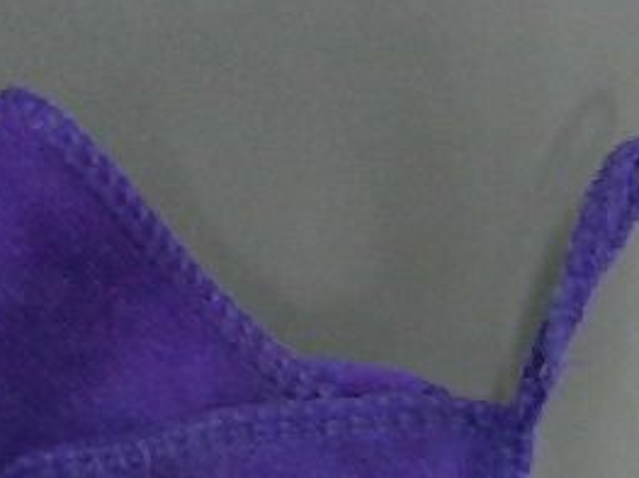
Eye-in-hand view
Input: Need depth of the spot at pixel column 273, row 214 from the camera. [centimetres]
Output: About 19.3 centimetres from the camera.
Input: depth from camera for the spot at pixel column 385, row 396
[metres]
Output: It's roughly 0.184 metres from the lens.
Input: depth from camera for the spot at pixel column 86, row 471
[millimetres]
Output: About 165 millimetres.
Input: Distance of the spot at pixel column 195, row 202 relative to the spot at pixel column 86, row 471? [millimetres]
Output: Best guess: 50 millimetres.
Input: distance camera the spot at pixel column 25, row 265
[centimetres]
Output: That's 16.0 centimetres.
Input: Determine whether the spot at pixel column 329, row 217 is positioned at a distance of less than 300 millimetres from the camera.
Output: Yes.
